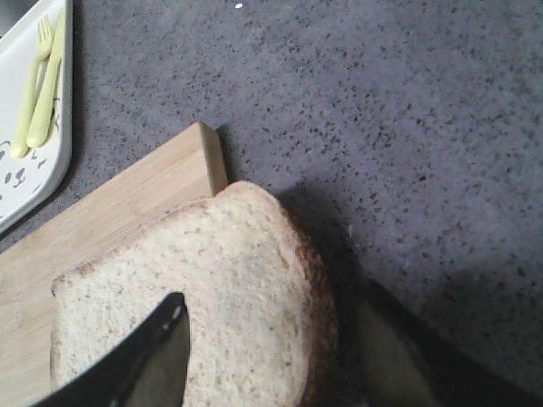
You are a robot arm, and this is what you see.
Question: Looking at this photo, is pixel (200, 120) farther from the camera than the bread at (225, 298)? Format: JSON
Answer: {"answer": true}

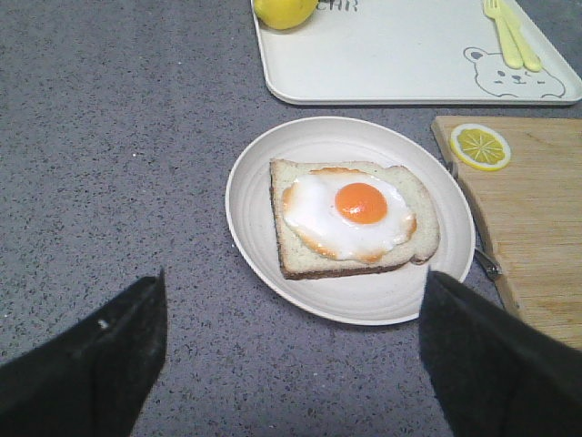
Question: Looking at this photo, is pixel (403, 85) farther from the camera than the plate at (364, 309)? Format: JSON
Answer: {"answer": true}

